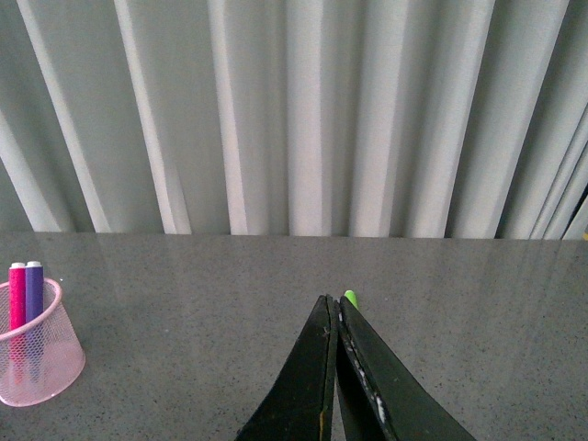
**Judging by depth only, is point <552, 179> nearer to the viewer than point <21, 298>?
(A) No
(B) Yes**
A

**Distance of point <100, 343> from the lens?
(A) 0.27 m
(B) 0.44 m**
B

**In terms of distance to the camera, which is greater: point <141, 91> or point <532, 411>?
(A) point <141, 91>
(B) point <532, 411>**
A

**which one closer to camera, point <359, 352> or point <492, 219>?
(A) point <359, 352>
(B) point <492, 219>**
A

